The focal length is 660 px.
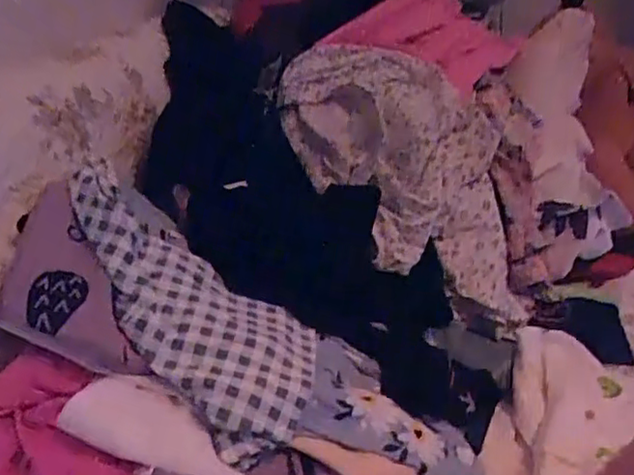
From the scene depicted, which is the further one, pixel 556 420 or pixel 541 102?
pixel 541 102

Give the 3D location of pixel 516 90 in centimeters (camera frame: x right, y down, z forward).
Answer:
(31.7, -23.4, 104.9)

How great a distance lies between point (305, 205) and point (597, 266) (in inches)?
18.32

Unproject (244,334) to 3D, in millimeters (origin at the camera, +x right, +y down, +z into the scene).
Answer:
(-62, 84, 568)

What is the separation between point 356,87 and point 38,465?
0.576 meters

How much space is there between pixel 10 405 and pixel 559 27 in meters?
1.012

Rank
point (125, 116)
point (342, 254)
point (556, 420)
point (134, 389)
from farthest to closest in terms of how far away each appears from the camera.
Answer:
1. point (342, 254)
2. point (125, 116)
3. point (556, 420)
4. point (134, 389)

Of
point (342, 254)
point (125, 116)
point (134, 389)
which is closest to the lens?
point (134, 389)

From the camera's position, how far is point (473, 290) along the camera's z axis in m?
0.858

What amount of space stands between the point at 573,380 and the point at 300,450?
0.403 m

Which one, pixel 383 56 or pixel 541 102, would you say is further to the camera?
pixel 541 102

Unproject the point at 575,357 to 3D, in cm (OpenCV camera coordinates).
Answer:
(32.9, 15.3, 82.7)

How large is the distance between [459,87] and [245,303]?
0.545 metres

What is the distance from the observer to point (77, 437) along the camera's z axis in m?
0.498

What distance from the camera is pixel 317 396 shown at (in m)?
0.548

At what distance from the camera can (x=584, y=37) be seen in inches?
44.85

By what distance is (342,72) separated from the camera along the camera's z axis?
890 millimetres

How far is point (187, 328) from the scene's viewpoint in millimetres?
555

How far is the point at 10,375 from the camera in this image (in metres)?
0.540

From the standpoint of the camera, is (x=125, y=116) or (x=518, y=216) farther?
(x=518, y=216)

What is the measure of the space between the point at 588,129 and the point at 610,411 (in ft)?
2.082

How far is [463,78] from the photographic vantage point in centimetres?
98.3

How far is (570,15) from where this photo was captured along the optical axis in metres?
1.128
